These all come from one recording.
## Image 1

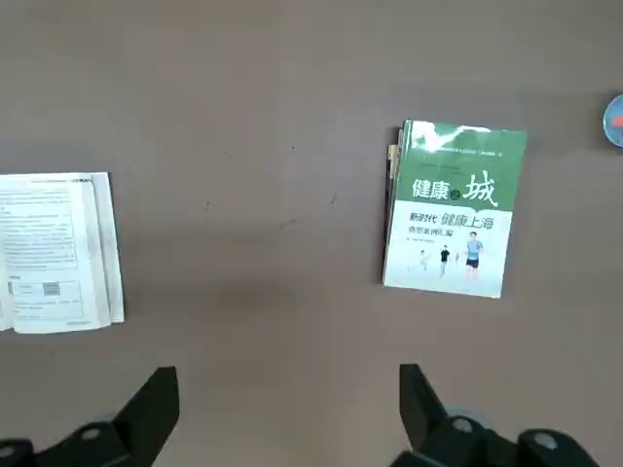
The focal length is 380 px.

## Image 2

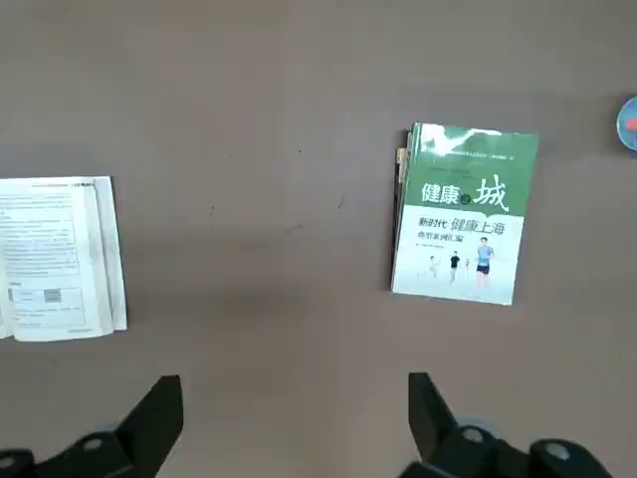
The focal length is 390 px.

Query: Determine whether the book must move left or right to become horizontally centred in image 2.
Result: Left.
